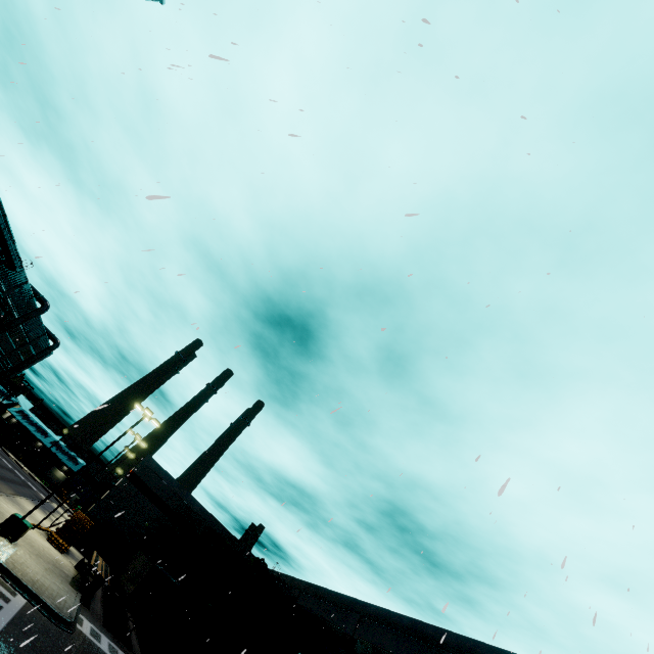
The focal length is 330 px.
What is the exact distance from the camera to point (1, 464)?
49938 millimetres

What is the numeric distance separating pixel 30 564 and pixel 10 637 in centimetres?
974

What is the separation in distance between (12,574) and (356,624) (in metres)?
23.7

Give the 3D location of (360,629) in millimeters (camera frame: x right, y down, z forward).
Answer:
(2625, 23946, 25844)

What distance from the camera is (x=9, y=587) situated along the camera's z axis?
1511 centimetres

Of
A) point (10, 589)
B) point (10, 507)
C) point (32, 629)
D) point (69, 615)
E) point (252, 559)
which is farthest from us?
point (252, 559)

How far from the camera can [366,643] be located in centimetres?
2470

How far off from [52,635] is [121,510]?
2876 cm

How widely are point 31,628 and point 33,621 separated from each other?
3.01 ft

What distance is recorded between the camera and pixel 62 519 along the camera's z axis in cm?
4856

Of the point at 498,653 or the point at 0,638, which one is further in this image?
the point at 498,653

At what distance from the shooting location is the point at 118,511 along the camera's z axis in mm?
38781

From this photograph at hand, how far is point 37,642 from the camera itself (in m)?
12.8

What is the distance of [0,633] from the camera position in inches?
447

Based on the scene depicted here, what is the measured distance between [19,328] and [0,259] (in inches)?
664

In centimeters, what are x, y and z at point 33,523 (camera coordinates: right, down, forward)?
(-2566, 1718, 2856)

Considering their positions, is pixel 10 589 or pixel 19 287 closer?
pixel 10 589

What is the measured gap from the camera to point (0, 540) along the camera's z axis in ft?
60.5

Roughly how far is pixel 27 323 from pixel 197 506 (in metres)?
36.4

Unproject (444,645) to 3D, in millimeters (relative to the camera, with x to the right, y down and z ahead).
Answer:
(7229, 19666, 20203)

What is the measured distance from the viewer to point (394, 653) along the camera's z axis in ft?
73.3

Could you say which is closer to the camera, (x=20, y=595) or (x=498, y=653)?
(x=20, y=595)

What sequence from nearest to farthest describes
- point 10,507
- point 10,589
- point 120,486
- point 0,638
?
1. point 0,638
2. point 10,589
3. point 10,507
4. point 120,486
